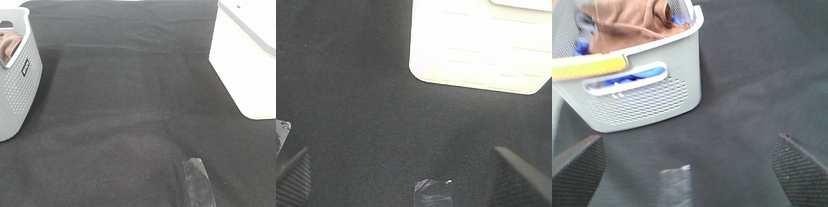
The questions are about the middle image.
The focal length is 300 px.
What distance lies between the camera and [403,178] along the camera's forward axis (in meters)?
0.37

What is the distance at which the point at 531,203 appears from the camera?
91mm

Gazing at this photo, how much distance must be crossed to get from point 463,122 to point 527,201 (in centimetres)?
34.1

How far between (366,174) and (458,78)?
0.649 feet

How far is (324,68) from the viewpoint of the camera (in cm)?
45.3

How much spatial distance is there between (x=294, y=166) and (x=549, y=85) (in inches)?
18.77

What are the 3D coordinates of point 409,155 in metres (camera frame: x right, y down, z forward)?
(-0.006, 0.067, 0.390)

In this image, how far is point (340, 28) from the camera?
1.670 feet

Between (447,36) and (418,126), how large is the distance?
12.7 cm

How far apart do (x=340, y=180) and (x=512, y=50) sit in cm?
27.1

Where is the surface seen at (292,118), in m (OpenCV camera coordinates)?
(-0.161, 0.020, 0.395)

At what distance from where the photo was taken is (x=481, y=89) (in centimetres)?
47.4

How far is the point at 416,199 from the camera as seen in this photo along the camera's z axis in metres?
0.36

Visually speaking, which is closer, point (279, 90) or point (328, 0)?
point (279, 90)

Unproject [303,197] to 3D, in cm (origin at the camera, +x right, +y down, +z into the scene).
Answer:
(-4.1, 3.5, 11.1)

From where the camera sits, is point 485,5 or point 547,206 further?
point 485,5

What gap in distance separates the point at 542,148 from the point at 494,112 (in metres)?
0.08

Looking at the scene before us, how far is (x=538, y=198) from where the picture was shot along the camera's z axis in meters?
0.09

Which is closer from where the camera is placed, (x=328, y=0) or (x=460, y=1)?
(x=460, y=1)

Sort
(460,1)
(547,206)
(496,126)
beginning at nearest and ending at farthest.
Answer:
(547,206), (460,1), (496,126)

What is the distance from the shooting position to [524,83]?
18.08 inches

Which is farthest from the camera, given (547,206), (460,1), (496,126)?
(496,126)

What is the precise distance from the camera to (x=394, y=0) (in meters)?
0.57
